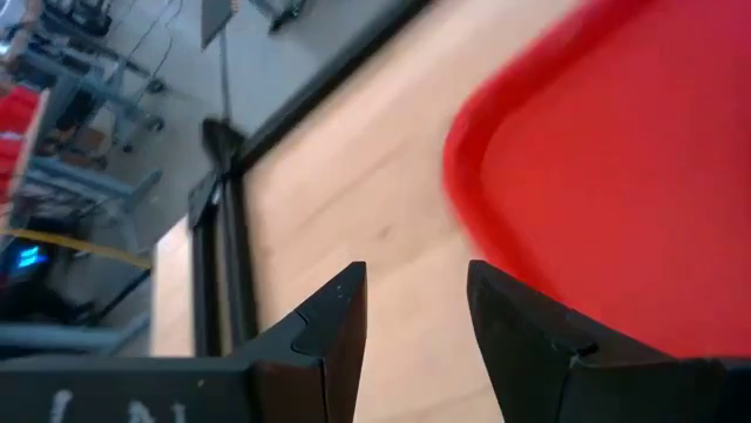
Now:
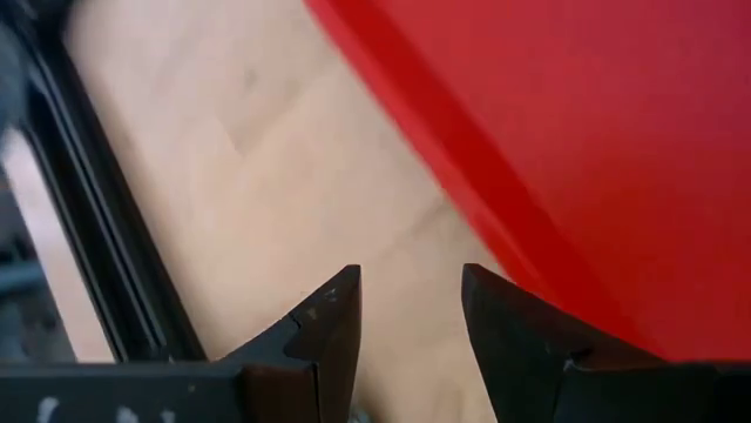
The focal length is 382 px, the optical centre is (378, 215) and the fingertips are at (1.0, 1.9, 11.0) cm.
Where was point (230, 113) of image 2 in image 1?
[361, 252]
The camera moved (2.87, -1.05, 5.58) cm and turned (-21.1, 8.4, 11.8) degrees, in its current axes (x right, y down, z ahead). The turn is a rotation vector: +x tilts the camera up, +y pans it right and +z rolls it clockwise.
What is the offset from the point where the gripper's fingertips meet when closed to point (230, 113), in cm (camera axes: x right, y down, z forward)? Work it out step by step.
Match in image 1: (361, 252)
Lens distortion: small
Corrected for the turn = (361, 252) rotated by (21.1, -8.4, -11.8) degrees = (296, 118)
Parallax in x = 296 − 230 = 66 px
Pixels from centre = 296 − 378 = -82 px
Depth = (focal length × move right − pixels from centre × move ahead) / parallax = (382 × 2.87 − (-82) × 5.58) / 66 = (1096.34 − (-457.56)) / 66 = 1553.9 / 66 = 23.5 cm
Right of the camera = (x − centre x) × depth / focal length = (230 − 378) × 23.5 / 382 = -9.1 cm
Down from the camera = (y − centre y) × depth / focal length = (113 − 215) × 23.5 / 382 = -6.3 cm
Offset = (right, down, depth) − fingertips = (-9.1, -6.3, 23.5) − (1.0, 1.9, 11.0) = (-10.1, -8.2, 12.5) cm
Between the fingers? no
